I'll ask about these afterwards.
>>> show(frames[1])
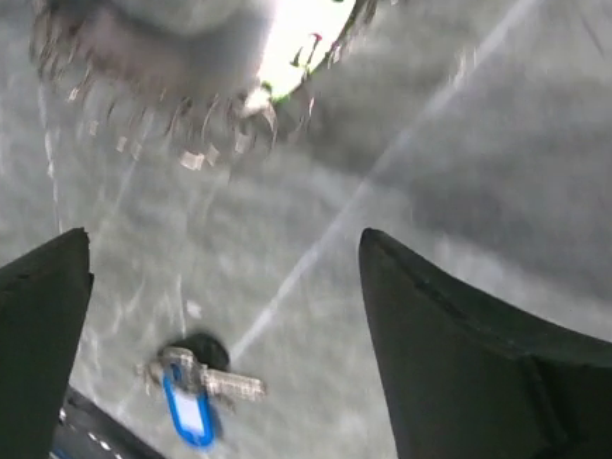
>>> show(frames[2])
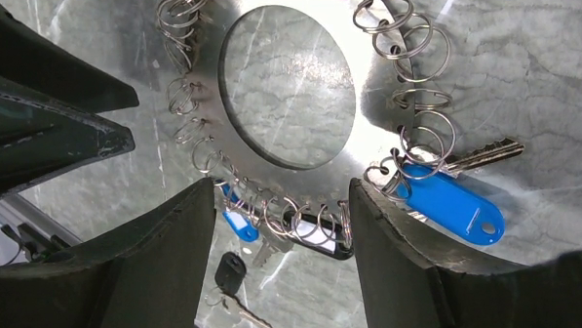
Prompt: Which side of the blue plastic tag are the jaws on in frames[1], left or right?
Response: right

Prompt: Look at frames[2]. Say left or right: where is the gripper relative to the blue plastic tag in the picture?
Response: left

